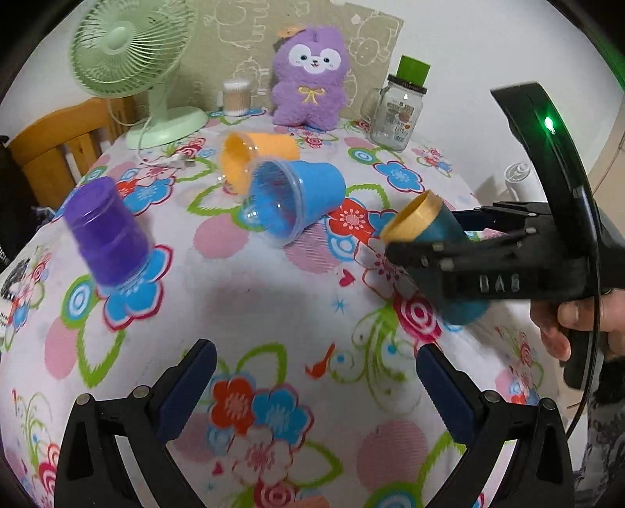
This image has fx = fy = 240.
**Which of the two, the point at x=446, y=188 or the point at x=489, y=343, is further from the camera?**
point at x=446, y=188

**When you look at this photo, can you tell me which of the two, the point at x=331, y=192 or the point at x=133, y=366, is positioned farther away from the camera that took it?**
point at x=331, y=192

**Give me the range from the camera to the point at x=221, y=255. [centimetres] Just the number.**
20.1

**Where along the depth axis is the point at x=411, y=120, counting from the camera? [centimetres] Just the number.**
34.2

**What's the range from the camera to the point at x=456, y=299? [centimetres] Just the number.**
10.2

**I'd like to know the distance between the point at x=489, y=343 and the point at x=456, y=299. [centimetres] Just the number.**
15.7

